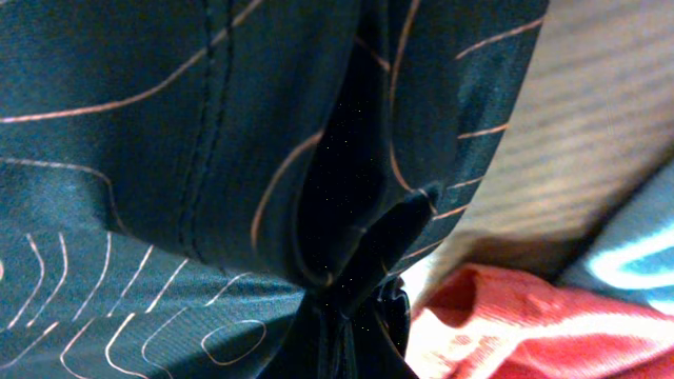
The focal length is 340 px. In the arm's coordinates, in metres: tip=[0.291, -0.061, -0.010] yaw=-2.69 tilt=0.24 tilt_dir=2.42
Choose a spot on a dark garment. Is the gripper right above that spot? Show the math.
Dark garment: at (249, 142)
Going straight down, the gripper lands at: (331, 297)
Gap right in the image ≈ -0.015 m
Gap up in the image ≈ 0.054 m
Image right, in the arm's axes = (cos(yaw), sin(yaw)) = (cos(-2.69), sin(-2.69)) = (-0.900, -0.436)
Image up, in the arm's axes = (-sin(yaw), cos(yaw)) = (0.436, -0.900)
Move = gap right × image right + gap up × image up = -0.015 × (-0.900, -0.436) + 0.054 × (0.436, -0.900) = (0.037, -0.042) m
Target = tip + move = (0.291, -0.061) + (0.037, -0.042) = (0.328, -0.103) m
Length of the move = √(0.037² + (-0.042)²) = 0.056 m
Lined up (within 0.02 m)? 0.056 ≥ 0.02, so no
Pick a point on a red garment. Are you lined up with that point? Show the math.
Red garment: at (503, 326)
Going straight down, the gripper lands at: (331, 297)
Gap right in the image ≈ 0.040 m
Gap up in the image ≈ 0.009 m (measured in the arm's xy plane; from this camera angle, the point appears below the landing spot)
Image right, in the arm's axes = (cos(yaw), sin(yaw)) = (cos(-2.69), sin(-2.69)) = (-0.900, -0.436)
Image up, in the arm's axes = (-sin(yaw), cos(yaw)) = (0.436, -0.900)
Move = gap right × image right + gap up × image up = 0.040 × (-0.900, -0.436) + 0.009 × (0.436, -0.900) = (-0.032, -0.026) m
Target = tip + move = (0.291, -0.061) + (-0.032, -0.026) = (0.259, -0.087) m
Length of the move = √((-0.032)² + (-0.026)²) = 0.041 m
Lined up (within 0.02 m)? 0.041 ≥ 0.02, so no
